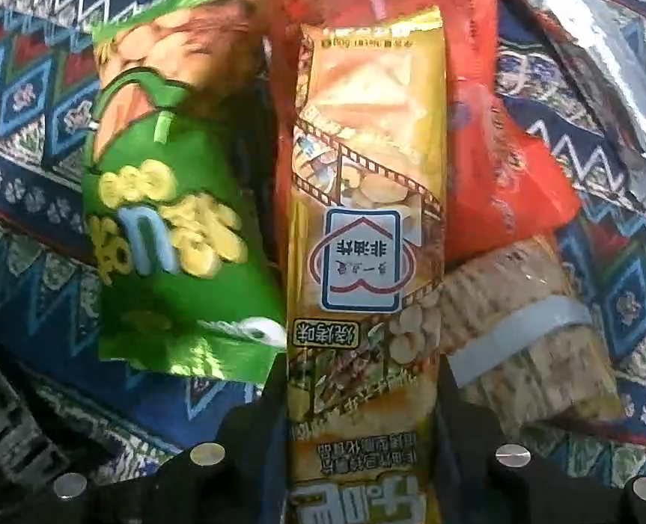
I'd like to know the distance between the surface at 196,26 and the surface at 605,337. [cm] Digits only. 18.2
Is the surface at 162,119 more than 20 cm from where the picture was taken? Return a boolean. False
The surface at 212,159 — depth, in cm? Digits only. 11.5
